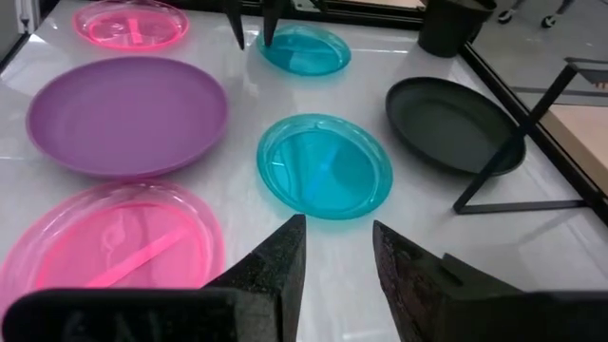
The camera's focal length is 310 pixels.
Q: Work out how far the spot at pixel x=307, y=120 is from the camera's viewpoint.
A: The depth is 388 millimetres.
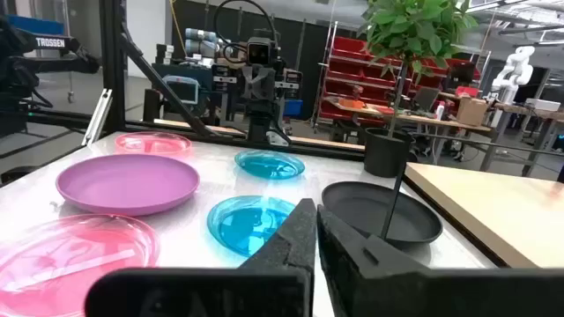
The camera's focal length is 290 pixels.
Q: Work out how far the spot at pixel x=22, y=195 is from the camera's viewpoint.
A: The depth is 392 millimetres.
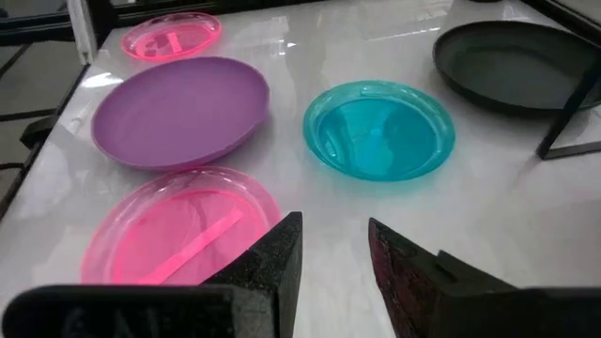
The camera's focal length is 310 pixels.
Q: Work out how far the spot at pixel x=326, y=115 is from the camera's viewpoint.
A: The depth is 345 millimetres.
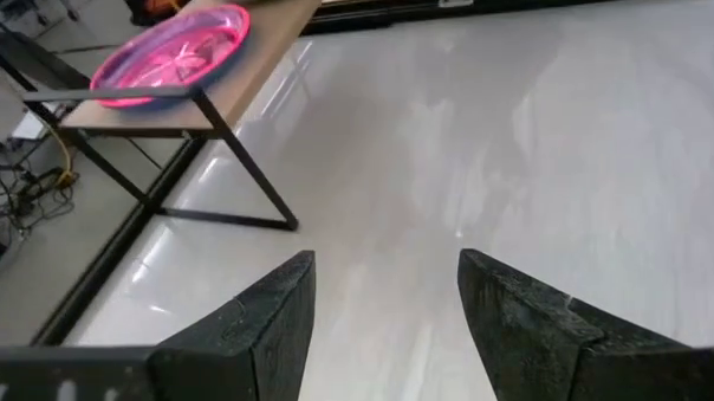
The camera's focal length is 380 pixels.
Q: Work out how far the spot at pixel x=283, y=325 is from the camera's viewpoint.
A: The depth is 74 millimetres.
